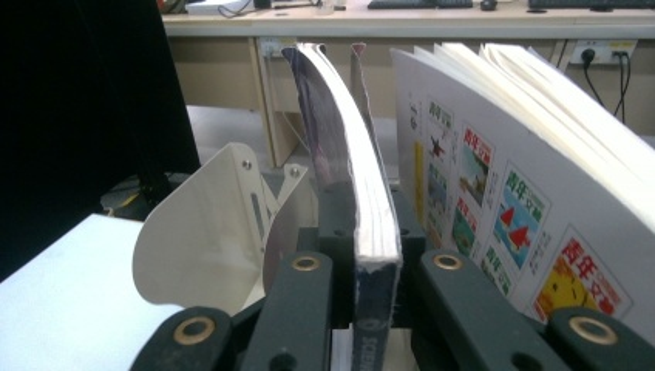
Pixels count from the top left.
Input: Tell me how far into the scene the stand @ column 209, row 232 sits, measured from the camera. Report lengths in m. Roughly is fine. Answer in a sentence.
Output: The stand @ column 209, row 232 is at a depth of 0.29m.
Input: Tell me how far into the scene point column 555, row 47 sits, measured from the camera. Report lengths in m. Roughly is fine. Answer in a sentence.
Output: Point column 555, row 47 is at a depth of 1.17m.
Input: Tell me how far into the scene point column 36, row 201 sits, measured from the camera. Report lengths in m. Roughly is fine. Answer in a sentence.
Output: Point column 36, row 201 is at a depth of 1.18m.
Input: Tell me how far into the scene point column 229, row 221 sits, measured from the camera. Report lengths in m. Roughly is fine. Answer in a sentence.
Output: Point column 229, row 221 is at a depth of 0.32m.
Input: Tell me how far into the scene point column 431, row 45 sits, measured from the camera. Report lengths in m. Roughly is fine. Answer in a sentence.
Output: Point column 431, row 45 is at a depth of 1.27m.
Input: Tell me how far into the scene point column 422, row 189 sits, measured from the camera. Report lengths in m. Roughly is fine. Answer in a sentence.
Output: Point column 422, row 189 is at a depth of 0.21m.
